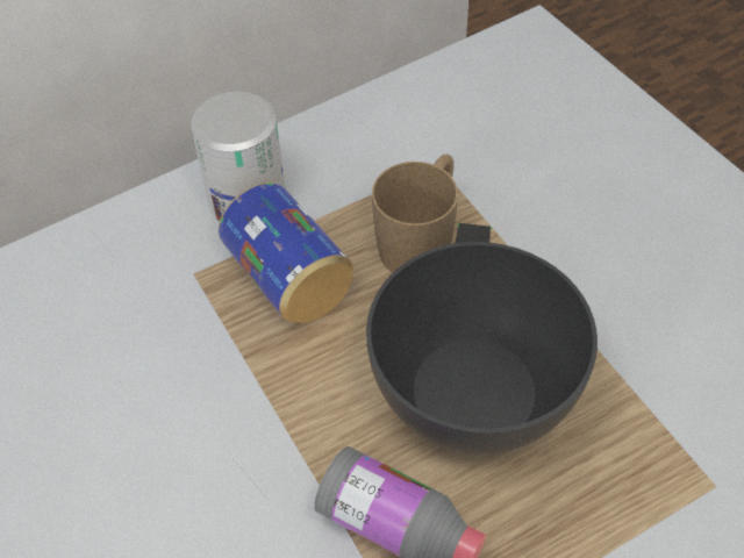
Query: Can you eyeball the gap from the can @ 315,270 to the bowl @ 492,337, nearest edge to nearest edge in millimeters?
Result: 56mm
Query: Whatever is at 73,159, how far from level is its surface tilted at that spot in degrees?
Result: 90 deg
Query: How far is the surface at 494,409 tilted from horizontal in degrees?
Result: 0 deg
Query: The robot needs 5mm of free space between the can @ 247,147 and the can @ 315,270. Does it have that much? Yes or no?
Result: yes
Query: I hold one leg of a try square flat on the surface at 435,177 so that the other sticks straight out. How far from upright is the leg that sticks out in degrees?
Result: 89 deg
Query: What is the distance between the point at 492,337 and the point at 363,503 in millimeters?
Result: 204mm
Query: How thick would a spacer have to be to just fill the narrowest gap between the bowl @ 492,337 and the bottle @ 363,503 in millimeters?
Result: 30mm
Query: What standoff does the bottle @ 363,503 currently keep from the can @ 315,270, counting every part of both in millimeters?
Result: 135mm
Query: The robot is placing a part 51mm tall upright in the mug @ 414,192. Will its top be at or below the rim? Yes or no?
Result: yes
